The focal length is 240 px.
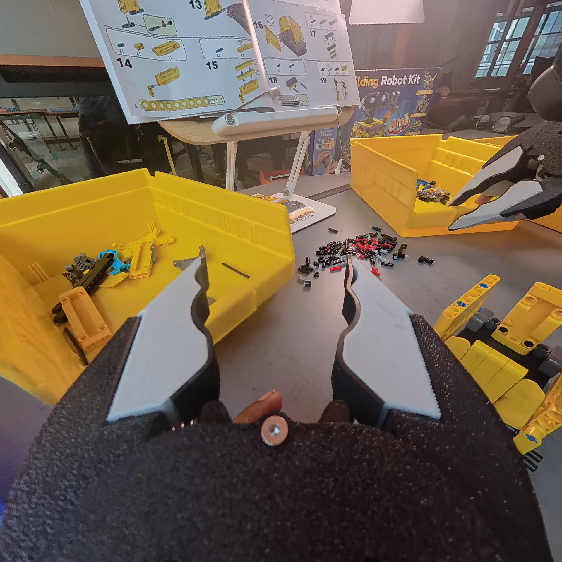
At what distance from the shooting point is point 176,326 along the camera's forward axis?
0.276ft

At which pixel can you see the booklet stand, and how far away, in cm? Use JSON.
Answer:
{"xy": [273, 121], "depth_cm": 30.9}

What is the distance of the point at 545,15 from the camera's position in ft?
11.43

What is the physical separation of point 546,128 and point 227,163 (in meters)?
0.39

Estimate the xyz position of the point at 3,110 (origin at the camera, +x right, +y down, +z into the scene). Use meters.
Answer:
(-3.528, -2.167, 2.996)

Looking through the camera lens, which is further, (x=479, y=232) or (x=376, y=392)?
(x=479, y=232)

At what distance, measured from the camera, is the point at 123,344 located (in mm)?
77

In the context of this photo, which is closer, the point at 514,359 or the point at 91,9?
the point at 514,359

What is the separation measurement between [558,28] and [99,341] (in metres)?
6.54

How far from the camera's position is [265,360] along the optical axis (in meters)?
0.21

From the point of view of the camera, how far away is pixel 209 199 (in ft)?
0.97

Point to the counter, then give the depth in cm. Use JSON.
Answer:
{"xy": [289, 343], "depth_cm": 22.7}

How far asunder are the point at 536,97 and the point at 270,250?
268mm

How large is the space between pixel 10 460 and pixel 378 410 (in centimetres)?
24.5

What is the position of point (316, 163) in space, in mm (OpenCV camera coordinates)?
(99, -327, 654)

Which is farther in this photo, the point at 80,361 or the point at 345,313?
the point at 80,361

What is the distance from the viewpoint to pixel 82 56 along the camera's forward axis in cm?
240.0

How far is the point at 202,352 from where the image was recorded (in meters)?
0.07

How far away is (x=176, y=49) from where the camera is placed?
0.25 meters
